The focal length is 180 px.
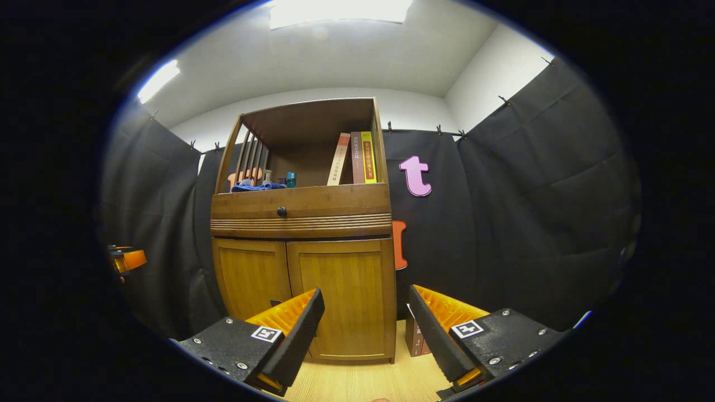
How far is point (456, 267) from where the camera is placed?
0.972 meters

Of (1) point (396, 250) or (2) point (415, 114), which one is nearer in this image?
(1) point (396, 250)

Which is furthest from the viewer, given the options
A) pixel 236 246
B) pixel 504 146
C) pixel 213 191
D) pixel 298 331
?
pixel 213 191

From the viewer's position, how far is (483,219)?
3.224 ft

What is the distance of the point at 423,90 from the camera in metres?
2.117

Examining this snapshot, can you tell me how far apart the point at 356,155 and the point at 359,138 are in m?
0.099

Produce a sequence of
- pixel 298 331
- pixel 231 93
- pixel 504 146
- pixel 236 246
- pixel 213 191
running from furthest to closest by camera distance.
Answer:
1. pixel 231 93
2. pixel 213 191
3. pixel 504 146
4. pixel 236 246
5. pixel 298 331

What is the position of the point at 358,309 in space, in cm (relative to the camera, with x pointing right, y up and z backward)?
(-0.3, -31.7, -40.9)

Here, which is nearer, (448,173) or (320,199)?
(320,199)

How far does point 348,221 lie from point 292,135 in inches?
27.80

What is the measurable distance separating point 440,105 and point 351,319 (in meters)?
2.965

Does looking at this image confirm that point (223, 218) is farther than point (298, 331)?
Yes

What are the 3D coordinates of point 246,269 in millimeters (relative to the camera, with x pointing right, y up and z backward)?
(-324, -209, -411)

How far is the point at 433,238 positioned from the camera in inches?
40.20

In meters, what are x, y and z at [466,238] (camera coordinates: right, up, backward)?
(0.711, -0.250, -1.016)

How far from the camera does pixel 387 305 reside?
0.412 metres

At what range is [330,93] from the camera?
1.951m

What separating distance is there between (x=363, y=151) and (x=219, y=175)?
56.6 centimetres

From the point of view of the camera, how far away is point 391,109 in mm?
1985

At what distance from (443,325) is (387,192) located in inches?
16.77

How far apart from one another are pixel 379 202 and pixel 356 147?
13.55 inches

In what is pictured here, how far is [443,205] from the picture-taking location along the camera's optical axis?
107.1 cm

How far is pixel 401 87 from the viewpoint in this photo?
2079 mm
